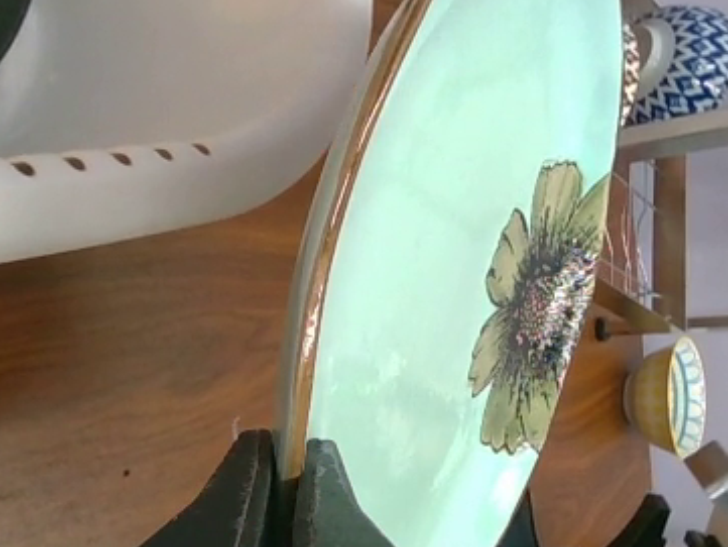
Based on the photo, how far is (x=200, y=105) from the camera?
0.782ft

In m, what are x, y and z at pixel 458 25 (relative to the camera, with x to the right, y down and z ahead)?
(0.020, -0.052, 0.168)

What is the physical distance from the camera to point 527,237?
0.765 feet

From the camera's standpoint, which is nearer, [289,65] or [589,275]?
[289,65]

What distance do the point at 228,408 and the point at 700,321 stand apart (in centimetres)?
49.2

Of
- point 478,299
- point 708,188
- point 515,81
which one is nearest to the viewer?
point 515,81

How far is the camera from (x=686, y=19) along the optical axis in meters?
0.641

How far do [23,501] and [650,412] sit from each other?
0.628 m

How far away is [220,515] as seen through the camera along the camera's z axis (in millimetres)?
97

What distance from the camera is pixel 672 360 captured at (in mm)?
768

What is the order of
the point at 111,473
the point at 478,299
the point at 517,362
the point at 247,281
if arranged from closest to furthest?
the point at 478,299 < the point at 517,362 < the point at 111,473 < the point at 247,281

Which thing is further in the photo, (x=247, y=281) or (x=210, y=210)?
(x=247, y=281)

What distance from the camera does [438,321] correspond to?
20.3cm

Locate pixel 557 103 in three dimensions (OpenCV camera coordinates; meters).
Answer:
(0.053, -0.046, 0.220)

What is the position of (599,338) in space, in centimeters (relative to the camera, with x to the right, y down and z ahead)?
(22.5, 6.2, 75.8)

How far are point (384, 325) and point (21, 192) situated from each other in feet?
0.268

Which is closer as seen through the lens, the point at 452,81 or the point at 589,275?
the point at 452,81

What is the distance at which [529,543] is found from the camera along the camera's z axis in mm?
542

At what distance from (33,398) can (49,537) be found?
0.056 metres

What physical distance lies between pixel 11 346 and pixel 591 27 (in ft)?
0.765

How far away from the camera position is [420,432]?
21.0 cm

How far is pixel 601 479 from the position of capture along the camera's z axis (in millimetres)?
746
